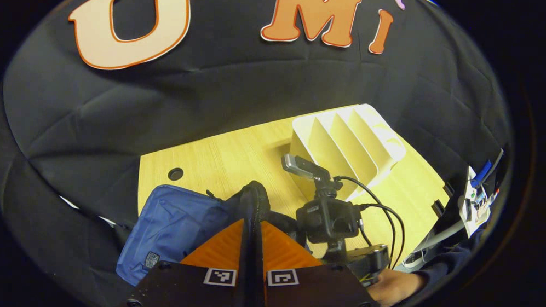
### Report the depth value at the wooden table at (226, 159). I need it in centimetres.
60.8 centimeters

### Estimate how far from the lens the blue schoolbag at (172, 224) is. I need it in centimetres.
31.9 centimeters

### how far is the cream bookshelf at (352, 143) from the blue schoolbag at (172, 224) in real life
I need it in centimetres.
56.2 centimeters

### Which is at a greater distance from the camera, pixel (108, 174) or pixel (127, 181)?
Pixel (127, 181)

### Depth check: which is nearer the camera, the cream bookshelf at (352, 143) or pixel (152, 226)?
Pixel (152, 226)

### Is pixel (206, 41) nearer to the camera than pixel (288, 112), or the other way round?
Pixel (206, 41)

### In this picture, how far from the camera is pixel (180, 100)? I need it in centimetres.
44.5 centimeters

